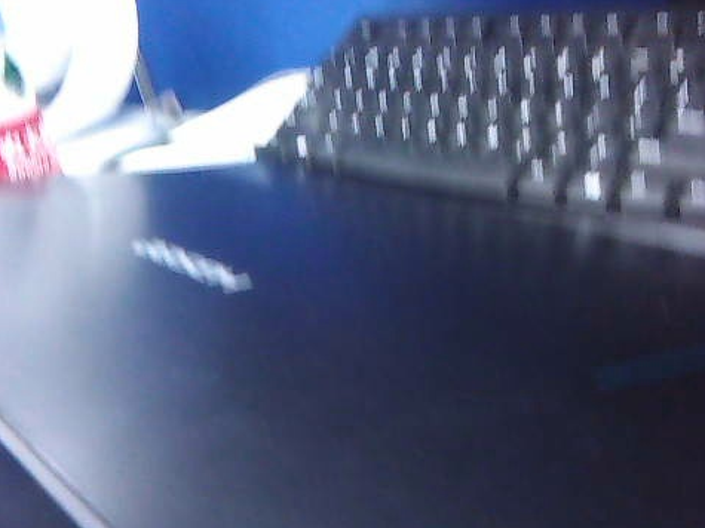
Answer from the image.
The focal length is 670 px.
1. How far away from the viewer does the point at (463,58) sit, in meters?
0.418 m
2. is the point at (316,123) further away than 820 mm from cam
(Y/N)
N
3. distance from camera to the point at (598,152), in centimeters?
33.0 cm
